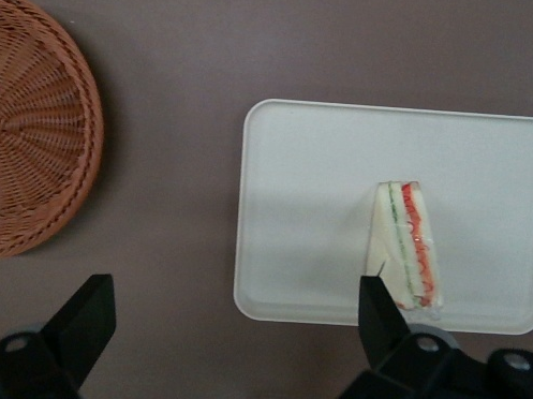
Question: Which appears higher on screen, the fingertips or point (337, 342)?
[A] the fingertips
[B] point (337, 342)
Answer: A

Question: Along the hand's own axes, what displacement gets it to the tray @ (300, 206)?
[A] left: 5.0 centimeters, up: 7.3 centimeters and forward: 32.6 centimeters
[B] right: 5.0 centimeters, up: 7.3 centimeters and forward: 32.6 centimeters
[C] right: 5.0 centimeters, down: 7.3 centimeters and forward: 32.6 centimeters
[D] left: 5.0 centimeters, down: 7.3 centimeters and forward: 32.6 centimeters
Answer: C

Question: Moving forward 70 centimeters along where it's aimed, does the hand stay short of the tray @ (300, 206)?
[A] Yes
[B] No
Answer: B

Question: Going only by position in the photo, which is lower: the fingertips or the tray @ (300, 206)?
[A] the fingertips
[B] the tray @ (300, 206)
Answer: A

